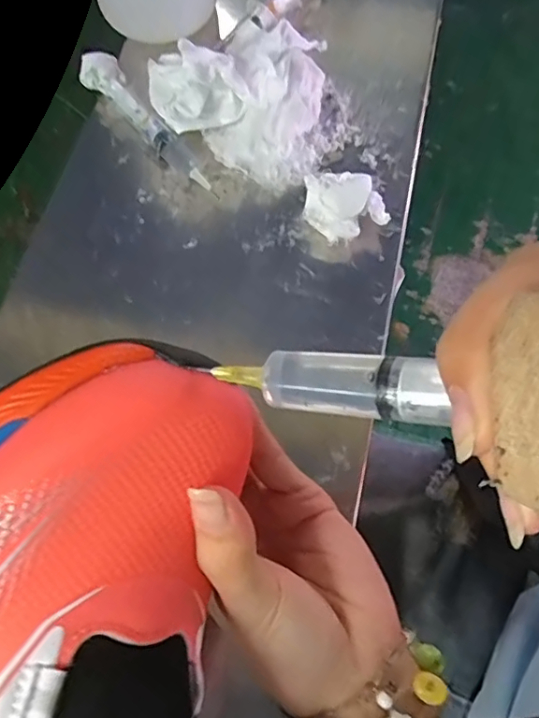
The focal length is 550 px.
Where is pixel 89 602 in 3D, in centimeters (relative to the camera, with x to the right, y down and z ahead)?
(-5.2, 7.0, 15.9)

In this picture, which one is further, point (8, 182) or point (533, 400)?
point (8, 182)

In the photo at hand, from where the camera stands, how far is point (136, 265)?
13.91 inches

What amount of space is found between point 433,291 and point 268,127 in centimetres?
90.5

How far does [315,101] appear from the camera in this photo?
14.47 inches

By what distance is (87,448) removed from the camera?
6.36 inches

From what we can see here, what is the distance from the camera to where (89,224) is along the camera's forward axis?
1.213 ft

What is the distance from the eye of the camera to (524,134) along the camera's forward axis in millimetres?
1325

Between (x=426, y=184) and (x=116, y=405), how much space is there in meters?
1.265

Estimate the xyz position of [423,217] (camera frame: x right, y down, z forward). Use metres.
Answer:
(0.351, -0.323, 1.254)

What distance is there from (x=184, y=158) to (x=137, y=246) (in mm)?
71

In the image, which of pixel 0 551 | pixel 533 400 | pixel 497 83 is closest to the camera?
pixel 533 400

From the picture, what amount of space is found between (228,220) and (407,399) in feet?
0.846

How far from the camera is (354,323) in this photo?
34.1cm

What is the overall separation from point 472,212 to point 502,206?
10.7 cm

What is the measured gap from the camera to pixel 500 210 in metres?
1.323

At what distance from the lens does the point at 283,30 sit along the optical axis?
1.182 ft

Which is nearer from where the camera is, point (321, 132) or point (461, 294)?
point (321, 132)

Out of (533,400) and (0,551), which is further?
(0,551)

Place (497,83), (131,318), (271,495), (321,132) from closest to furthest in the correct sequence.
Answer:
(271,495) → (131,318) → (321,132) → (497,83)

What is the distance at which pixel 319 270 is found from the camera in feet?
1.160

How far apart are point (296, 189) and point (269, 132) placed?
0.132 ft

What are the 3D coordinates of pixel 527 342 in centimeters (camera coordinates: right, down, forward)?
(4.8, -0.3, 10.3)
